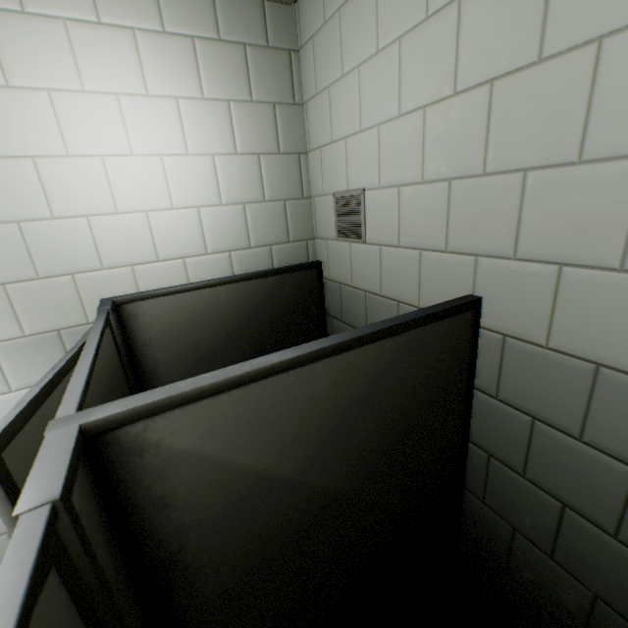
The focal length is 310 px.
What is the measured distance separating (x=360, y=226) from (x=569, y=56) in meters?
0.92

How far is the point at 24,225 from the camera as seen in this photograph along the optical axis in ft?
4.45

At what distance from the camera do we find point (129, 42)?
1.37 metres

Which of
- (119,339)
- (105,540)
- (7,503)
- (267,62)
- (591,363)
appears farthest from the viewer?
(267,62)

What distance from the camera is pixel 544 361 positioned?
0.95 metres

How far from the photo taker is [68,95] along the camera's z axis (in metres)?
1.32

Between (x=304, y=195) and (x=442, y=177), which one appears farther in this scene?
(x=304, y=195)

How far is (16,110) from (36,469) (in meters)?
1.52

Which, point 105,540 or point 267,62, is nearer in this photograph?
point 105,540

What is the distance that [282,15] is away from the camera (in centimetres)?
162

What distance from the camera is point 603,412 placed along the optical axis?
2.77 feet

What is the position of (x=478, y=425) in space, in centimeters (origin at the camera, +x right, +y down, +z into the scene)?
(64, 43, 122)

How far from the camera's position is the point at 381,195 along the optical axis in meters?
1.40

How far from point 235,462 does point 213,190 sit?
1.41 m

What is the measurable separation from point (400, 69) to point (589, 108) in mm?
684

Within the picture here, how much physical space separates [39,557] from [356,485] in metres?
0.84

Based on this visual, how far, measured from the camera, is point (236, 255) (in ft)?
5.98

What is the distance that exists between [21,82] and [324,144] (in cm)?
130

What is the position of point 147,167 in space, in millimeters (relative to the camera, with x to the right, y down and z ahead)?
(-802, -707, 1514)

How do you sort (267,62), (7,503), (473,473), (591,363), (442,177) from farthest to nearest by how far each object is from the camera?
1. (267,62)
2. (473,473)
3. (442,177)
4. (591,363)
5. (7,503)

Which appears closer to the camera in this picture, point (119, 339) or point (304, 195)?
point (119, 339)

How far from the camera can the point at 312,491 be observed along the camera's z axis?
36.3 inches

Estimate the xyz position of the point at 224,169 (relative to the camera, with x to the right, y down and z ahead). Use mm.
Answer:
(-479, -772, 1676)
